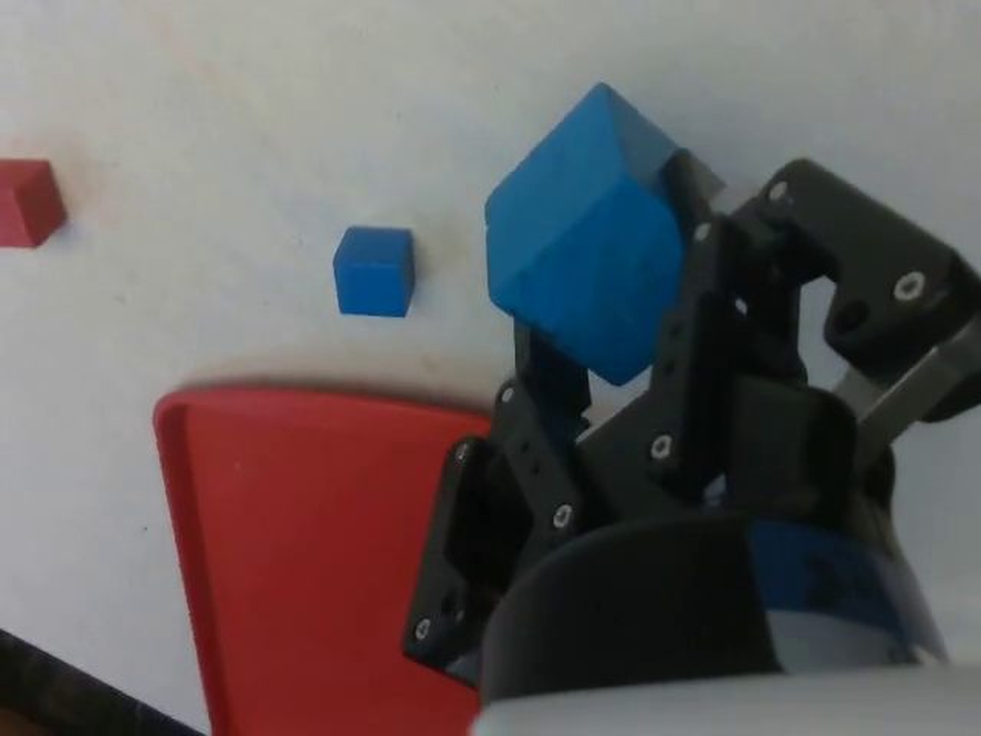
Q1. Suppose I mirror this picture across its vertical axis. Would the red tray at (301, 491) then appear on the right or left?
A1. right

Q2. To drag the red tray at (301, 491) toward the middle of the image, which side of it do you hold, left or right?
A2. right

